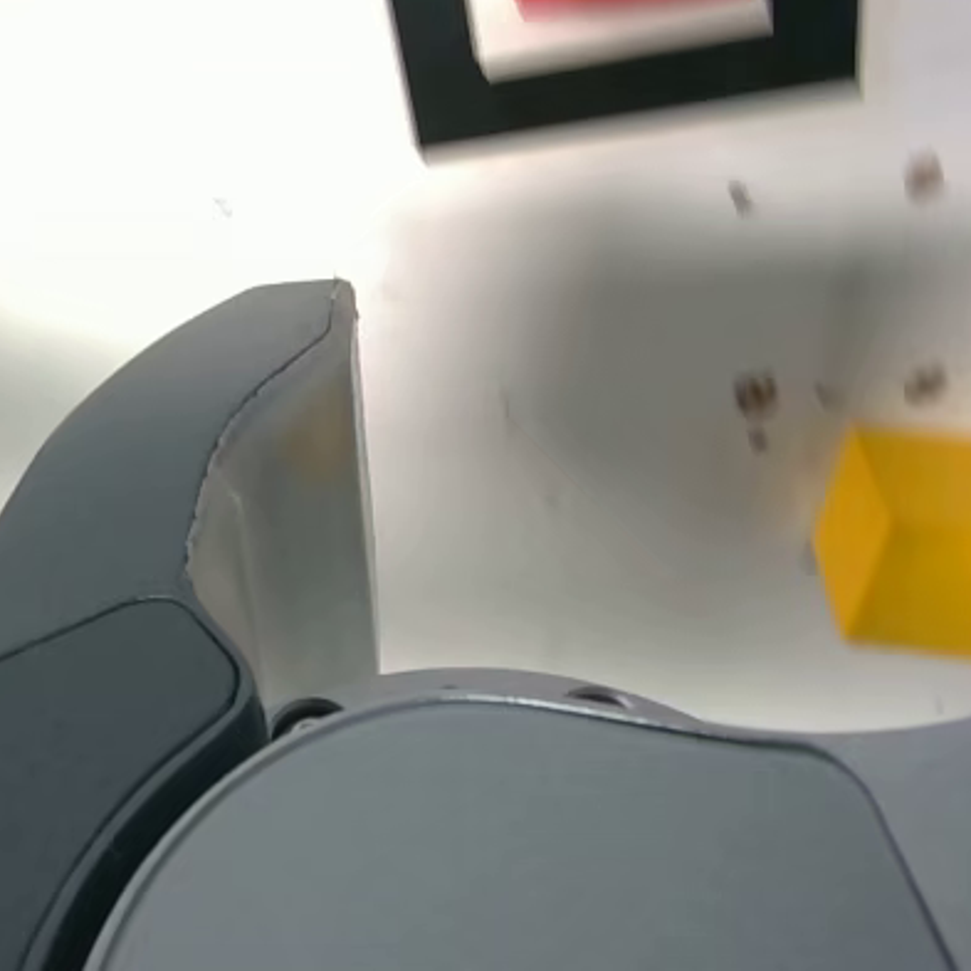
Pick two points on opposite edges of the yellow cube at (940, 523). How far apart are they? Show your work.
True span ~ 5.3 cm
Edge pixels: (923, 647), (953, 437)
Span in pixels = sqrt((953 - 923)**2 + (647 - 437)**2) = 212 px
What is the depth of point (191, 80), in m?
0.23
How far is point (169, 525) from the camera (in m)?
0.08
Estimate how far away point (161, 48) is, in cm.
23.2
